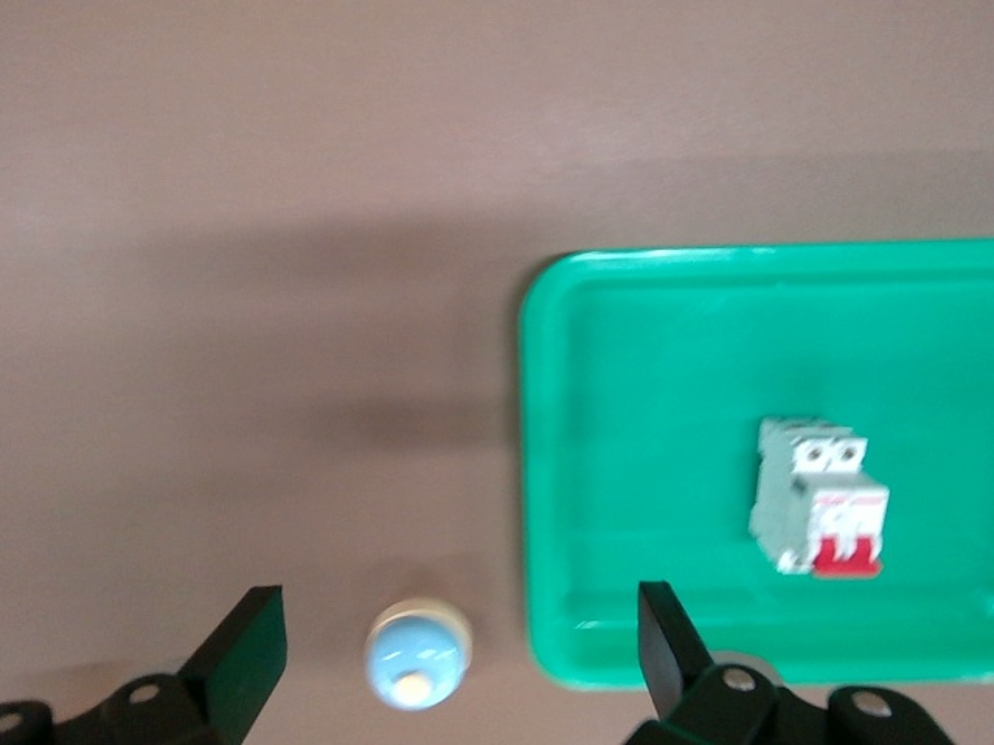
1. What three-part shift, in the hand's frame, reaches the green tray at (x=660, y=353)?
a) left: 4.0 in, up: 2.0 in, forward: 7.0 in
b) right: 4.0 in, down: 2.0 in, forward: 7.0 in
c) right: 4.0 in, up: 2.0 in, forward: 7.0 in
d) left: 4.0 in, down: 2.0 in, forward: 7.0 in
c
